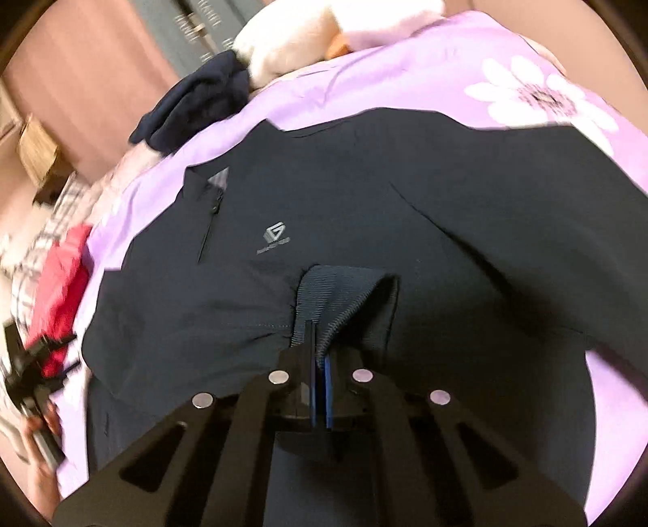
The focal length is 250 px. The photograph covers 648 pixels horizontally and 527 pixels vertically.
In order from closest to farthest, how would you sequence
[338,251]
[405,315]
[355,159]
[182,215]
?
[405,315] → [338,251] → [355,159] → [182,215]

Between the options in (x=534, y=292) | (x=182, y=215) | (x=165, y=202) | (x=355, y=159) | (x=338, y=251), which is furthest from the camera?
(x=165, y=202)

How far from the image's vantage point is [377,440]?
0.053 meters

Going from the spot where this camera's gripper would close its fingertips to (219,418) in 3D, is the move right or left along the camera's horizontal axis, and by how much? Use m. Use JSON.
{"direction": "left", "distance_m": 0.034}

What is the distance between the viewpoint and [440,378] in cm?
9.8

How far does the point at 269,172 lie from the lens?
27.3cm

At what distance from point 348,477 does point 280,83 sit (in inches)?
20.22

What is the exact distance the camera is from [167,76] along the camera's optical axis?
0.709 metres

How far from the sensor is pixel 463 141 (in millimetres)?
160

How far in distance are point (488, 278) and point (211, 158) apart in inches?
17.65

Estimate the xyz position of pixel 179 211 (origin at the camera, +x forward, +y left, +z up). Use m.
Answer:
(0.331, 0.216, 0.080)

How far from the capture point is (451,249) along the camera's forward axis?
0.403 ft

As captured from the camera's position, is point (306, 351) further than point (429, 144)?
No

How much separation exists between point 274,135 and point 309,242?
0.726ft

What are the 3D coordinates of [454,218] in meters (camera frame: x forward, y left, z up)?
(0.123, -0.074, 0.025)

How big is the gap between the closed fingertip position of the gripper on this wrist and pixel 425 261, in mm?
68

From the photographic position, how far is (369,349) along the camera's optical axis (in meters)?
0.118

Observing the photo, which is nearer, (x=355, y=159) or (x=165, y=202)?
(x=355, y=159)

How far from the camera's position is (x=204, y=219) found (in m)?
0.295

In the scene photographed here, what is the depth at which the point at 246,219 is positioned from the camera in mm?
244

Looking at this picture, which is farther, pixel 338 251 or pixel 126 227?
pixel 126 227

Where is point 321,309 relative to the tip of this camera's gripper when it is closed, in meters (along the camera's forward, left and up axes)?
(0.001, 0.001, 0.012)

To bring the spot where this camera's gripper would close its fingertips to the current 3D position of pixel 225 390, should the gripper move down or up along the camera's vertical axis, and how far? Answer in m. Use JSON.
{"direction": "down", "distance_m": 0.046}

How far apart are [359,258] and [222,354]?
0.113 meters

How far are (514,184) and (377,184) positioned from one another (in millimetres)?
99

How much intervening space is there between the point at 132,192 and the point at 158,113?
200mm

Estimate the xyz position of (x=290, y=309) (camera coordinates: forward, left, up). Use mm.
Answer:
(149, 19, -28)
